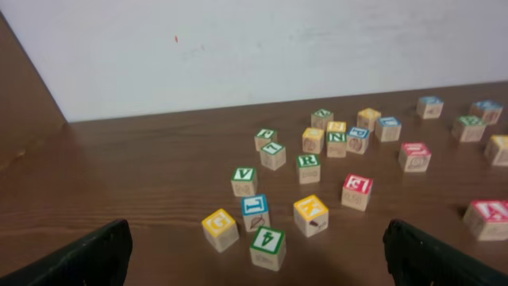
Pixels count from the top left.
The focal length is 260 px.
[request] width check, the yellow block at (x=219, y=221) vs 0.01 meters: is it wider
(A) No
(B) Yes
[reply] B
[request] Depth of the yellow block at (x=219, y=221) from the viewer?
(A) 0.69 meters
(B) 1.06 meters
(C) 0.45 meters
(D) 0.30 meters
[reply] D
